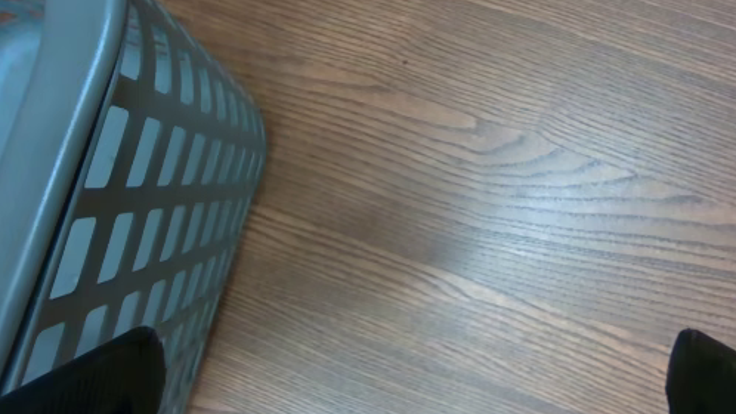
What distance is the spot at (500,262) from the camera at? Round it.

Roughly 38 cm

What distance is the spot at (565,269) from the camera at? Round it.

Roughly 37 cm

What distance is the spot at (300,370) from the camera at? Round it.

Roughly 40 cm

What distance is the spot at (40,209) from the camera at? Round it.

Roughly 14 cm

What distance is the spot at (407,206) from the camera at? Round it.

Roughly 38 cm

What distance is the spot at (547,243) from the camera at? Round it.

Roughly 37 cm

